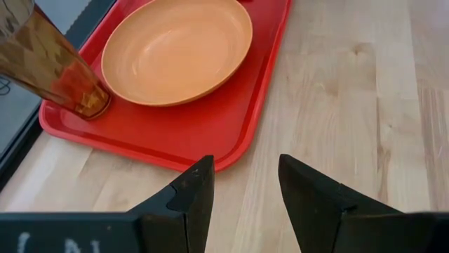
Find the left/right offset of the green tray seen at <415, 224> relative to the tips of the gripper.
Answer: Not in frame.
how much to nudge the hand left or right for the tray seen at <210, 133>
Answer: 3.3 cm to the left.
